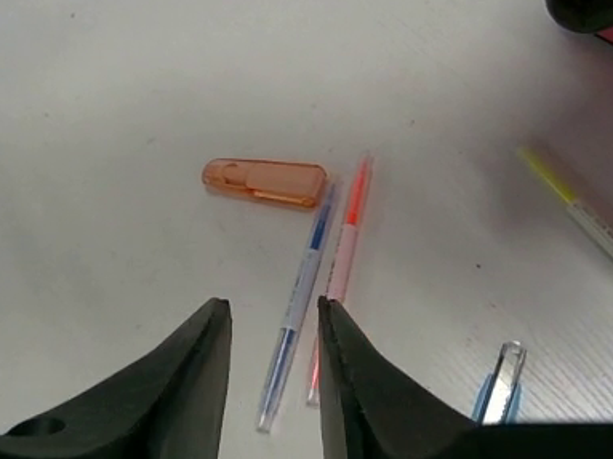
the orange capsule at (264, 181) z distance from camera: 0.38 m.
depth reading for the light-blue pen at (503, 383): 0.29 m.
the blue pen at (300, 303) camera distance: 0.34 m.
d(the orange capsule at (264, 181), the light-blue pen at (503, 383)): 0.18 m.
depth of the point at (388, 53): 0.42 m.
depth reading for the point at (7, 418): 0.37 m.
